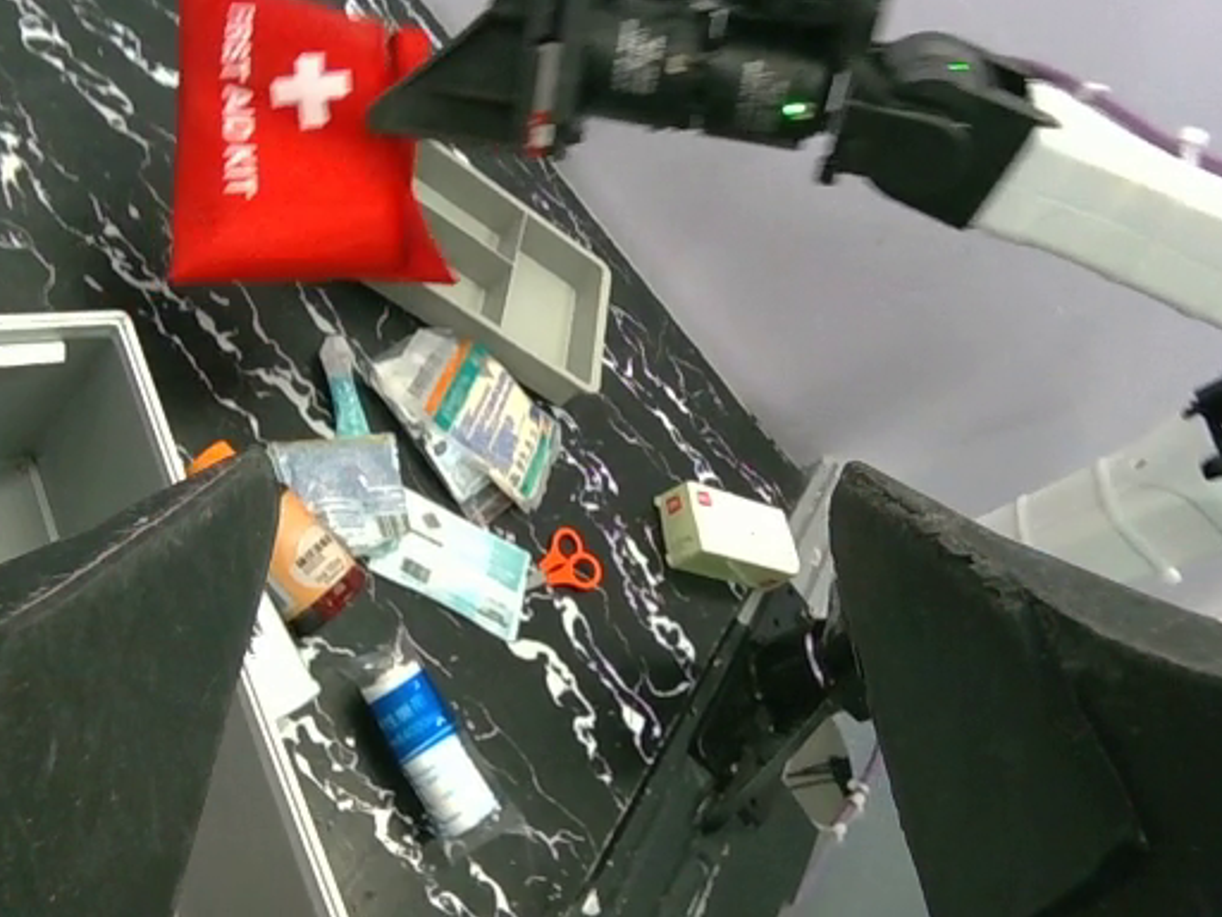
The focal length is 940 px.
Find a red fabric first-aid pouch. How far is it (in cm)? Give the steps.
Pixel: (285, 187)
Edges: (312, 3), (312, 280)
Size in pixels = 280 - 3 = 277 px
True size ~ 14.0 cm
Depth = focal length * true size / size in pixels = 940 * 14.0 / 277 = 47.5 cm
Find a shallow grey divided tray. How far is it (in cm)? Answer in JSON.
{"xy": [531, 294], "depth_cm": 72.5}
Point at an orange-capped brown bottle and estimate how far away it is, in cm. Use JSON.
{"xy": [318, 579], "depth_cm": 43.7}
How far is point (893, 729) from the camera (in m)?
0.12
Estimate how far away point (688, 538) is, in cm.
66.4
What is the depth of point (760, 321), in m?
0.86
